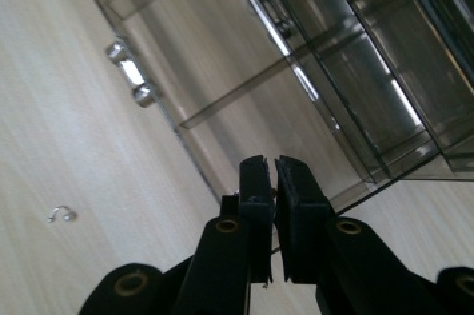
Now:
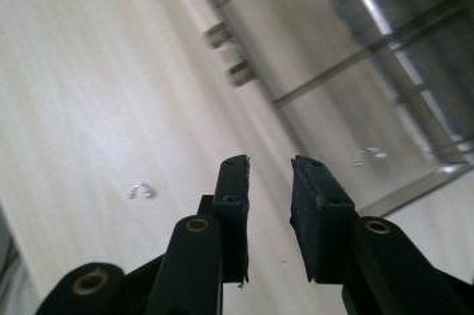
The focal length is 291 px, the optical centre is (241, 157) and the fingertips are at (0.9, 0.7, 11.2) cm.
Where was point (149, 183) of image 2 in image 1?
[69, 205]
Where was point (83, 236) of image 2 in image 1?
[0, 265]
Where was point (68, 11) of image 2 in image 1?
out of view
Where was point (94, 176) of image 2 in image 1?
[9, 199]
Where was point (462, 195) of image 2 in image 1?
[389, 205]
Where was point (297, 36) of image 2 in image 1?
[219, 44]
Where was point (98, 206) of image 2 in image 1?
[15, 231]
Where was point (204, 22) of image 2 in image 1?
[109, 34]
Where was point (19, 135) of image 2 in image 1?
out of view
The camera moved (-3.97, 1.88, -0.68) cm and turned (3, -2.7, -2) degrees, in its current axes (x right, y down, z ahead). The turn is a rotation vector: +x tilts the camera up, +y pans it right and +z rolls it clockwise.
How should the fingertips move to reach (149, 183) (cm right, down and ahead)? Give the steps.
In image 1: (69, 205)
Lens distortion: small
Corrected for the turn = (69, 205) rotated by (-3, 2.7, 2) degrees = (84, 214)
Parallax in x = 84 − 149 = -65 px
Pixels from centre = 84 − 241 = -157 px
Depth = (focal length × move right − pixels from centre × move ahead) / parallax = (291 × (-3.97) − (-157) × (-0.68)) / (-65) = (-1155.27 − 106.76) / (-65) = -1262.03 / (-65) = 19.4 cm
Right of the camera = (x − centre x) × depth / focal length = (149 − 241) × 19.4 / 291 = -6.1 cm
Down from the camera = (y − centre y) × depth / focal length = (183 − 157) × 19.4 / 291 = 1.7 cm
From the fingertips = (right, down, depth) − fingertips = (-6.1, 1.7, 19.4) − (0.9, 0.7, 11.2) = (-7.0, 1.0, 8.2) cm
Between the fingers? no
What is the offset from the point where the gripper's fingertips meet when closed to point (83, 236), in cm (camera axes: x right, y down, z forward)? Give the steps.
In image 1: (0, 265)
Lens distortion: small
Corrected for the turn = (0, 265) rotated by (-3, 2.7, 2) degrees = (14, 270)
Parallax in x = 14 − 83 = -69 px
Pixels from centre = 14 − 241 = -227 px
Depth = (focal length × move right − pixels from centre × move ahead) / parallax = (291 × (-3.97) − (-227) × (-0.68)) / (-69) = (-1155.27 − 154.36) / (-69) = -1309.63 / (-69) = 19.0 cm
Right of the camera ≈ -10.4 cm
Down from the camera ≈ 5.3 cm
From the fingertips = (right, down, depth) − fingertips = (-10.4, 5.3, 19.0) − (0.9, 0.7, 11.2) = (-11.3, 4.6, 7.8) cm
Between the fingers? no
